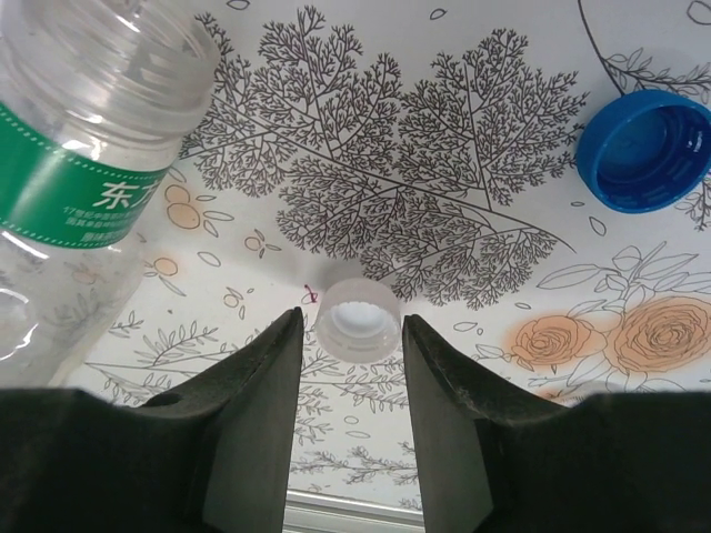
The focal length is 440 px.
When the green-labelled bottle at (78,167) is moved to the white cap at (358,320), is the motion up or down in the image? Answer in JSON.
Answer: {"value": "down"}
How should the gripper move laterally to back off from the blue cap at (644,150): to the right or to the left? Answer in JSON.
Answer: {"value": "left"}
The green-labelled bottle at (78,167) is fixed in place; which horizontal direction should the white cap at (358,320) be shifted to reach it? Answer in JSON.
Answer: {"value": "left"}
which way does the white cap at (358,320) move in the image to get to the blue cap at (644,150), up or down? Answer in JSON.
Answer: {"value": "up"}
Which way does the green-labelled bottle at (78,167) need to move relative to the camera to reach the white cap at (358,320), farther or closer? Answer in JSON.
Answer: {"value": "farther"}
